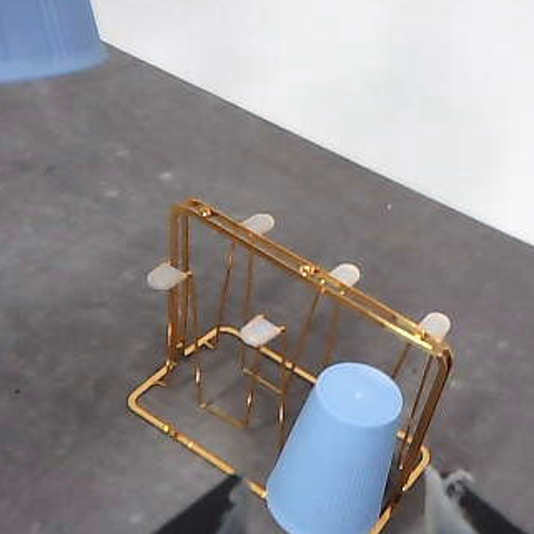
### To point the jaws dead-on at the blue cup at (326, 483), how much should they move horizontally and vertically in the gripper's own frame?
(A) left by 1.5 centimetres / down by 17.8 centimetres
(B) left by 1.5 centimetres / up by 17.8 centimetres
A

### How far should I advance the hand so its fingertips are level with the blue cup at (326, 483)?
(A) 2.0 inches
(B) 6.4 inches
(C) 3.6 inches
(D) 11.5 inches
D

